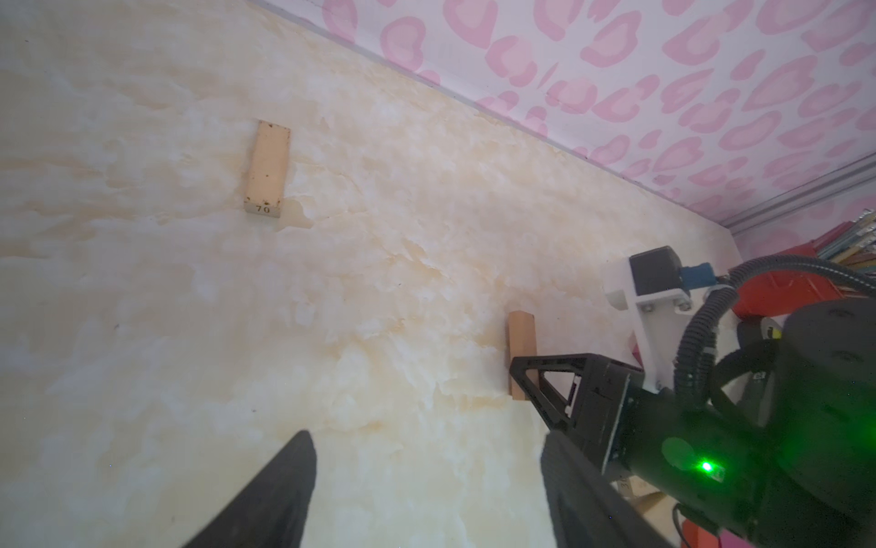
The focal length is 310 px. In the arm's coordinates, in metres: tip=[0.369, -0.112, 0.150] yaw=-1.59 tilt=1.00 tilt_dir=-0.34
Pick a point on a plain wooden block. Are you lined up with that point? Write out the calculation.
Plain wooden block: pixel (266, 181)
Where the gripper would land if lowered vertically: (338, 439)
Gap right in the picture ~ -0.079 m
Gap up in the picture ~ 0.169 m
Picture right, in the arm's axes = (cos(yaw), sin(yaw)) = (cos(-1.59), sin(-1.59)) = (-0.019, -1.000)
Picture up, in the arm's axes = (-sin(yaw), cos(yaw)) = (1.000, -0.019)
Move = gap right * picture right + gap up * picture up = -0.079 * (-0.019, -1.000) + 0.169 * (1.000, -0.019) = (0.171, 0.076) m
Target = tip + move = (0.369, -0.112) + (0.171, 0.076) = (0.540, -0.036) m
Length of the move = sqrt(0.171**2 + 0.076**2) = 0.187 m
Lined up (within 0.02 m)? 0.187 >= 0.02, so no
